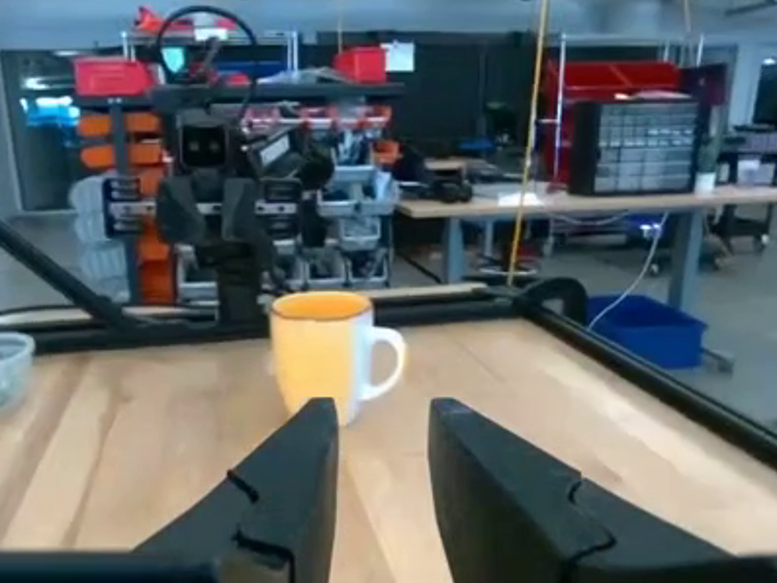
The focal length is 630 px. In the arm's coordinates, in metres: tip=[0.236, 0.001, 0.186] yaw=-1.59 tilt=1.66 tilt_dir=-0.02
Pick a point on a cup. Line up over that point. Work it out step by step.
Cup: pixel (325, 351)
Where the gripper would land: below the image
Error right in the image ~ -0.011 m
Error up in the image ~ 0.376 m
Image right, in the arm's axes = (cos(yaw), sin(yaw)) = (cos(-1.59), sin(-1.59)) = (-0.019, -1.000)
Image up, in the arm's axes = (-sin(yaw), cos(yaw)) = (1.000, -0.019)
Move = error right * image right + error up * image up = -0.011 * (-0.019, -1.000) + 0.376 * (1.000, -0.019) = (0.376, 0.004) m
New position = tip + move = (0.236, 0.001) + (0.376, 0.004) = (0.612, 0.005) m
Distance to move = sqrt(0.376**2 + 0.004**2) = 0.376 m
Lined up already (within 0.02 m)? 0.376 >= 0.02, so no
